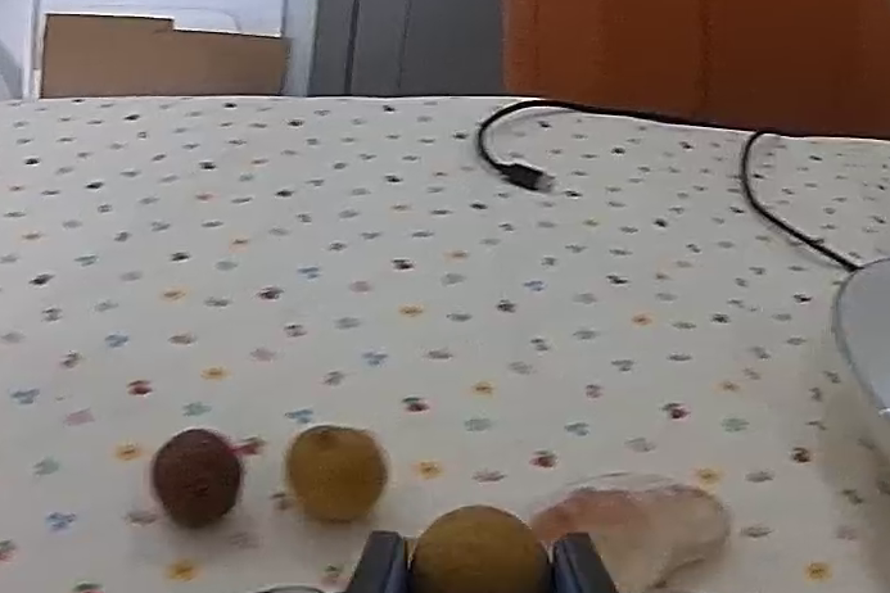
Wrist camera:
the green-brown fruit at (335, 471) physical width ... 1.1 inches.
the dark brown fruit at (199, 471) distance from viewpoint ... 9.4 inches.
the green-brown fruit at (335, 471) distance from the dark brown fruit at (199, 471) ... 1.4 inches.
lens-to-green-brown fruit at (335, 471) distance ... 9.8 inches.
